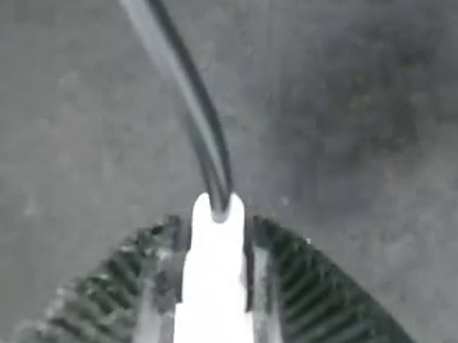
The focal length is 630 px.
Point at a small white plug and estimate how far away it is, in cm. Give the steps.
Location: (212, 315)
Edges: (182, 291), (247, 291)
Span in pixels = 247 - 182 = 65 px
Actual span ≈ 1.3 cm
Depth = focal length * actual span / span in pixels = 630 * 1.3 / 65 = 12.6 cm
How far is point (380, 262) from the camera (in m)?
0.169
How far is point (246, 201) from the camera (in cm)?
15.4
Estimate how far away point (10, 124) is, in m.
0.140
